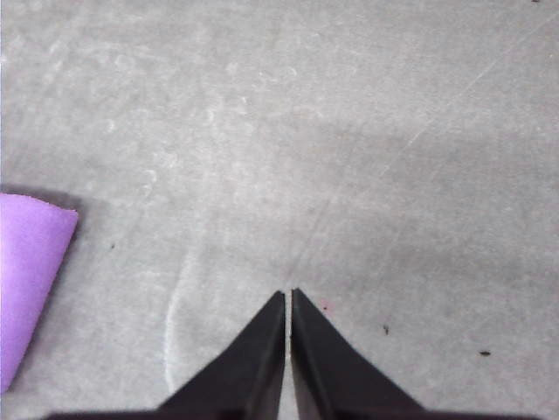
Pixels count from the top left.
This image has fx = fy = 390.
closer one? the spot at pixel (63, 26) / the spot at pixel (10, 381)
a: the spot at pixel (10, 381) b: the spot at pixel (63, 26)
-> a
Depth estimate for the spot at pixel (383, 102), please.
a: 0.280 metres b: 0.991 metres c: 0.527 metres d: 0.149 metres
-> a
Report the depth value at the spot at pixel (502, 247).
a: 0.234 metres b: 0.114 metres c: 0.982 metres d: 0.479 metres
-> a
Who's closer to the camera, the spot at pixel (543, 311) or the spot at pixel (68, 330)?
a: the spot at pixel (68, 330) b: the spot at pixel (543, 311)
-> b
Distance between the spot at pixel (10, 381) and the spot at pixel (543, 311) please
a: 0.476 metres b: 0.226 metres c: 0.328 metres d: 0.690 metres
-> c
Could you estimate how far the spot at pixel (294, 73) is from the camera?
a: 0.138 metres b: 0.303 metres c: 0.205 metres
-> b
